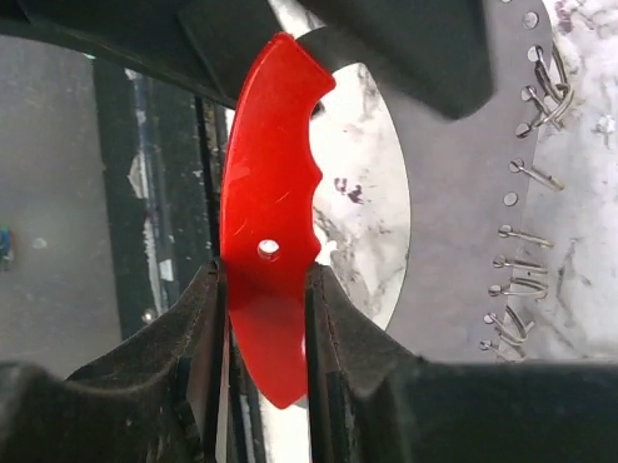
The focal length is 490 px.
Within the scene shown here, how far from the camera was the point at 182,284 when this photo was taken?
1.213 feet

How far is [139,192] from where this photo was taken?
1.275 feet

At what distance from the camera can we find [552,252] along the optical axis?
21.6 centimetres

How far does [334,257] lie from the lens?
28.4 centimetres

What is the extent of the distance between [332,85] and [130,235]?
1.038 feet

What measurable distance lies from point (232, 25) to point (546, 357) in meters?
0.191

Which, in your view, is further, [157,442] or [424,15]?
[424,15]

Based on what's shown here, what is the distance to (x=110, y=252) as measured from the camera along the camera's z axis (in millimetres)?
419

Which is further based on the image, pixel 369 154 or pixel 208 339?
pixel 369 154

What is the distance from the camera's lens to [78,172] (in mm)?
446

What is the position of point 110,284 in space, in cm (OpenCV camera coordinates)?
(-17.3, 4.6, 42.2)

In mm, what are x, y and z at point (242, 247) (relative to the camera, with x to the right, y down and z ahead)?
(-19, 4, 141)

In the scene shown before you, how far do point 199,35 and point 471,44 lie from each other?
6.8 centimetres

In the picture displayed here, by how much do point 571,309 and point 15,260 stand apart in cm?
54.6

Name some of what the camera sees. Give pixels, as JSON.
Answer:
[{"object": "red curved band", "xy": [272, 198]}]

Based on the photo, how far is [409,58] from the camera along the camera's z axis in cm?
8.9

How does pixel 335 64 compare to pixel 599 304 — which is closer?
pixel 335 64

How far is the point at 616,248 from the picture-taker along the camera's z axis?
0.202m
